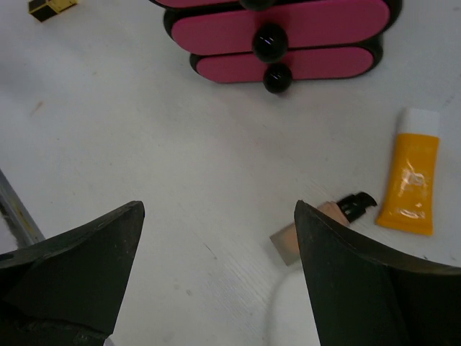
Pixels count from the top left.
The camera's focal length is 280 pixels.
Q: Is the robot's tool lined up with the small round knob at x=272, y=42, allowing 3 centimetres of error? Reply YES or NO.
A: NO.
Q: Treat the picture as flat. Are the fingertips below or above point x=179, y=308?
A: Above.
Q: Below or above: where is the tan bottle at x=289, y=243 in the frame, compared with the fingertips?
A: Below.
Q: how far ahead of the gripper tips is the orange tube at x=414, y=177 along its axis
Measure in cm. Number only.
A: 8.0
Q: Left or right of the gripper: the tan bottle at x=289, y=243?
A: right
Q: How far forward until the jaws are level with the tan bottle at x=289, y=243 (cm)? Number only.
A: 3.7
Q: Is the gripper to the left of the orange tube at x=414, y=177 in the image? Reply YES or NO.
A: YES.
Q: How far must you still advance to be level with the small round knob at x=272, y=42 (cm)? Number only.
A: 14.9
